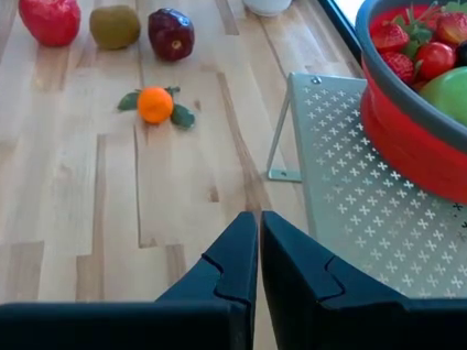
Q: For a grab at the centre of this view, which way should the robot correct to get the red bowl seen at (457, 164), right or left?
A: right
Q: Relative to the red bowl seen at (457, 164), is steering to the right a move away from or toward it?
A: toward
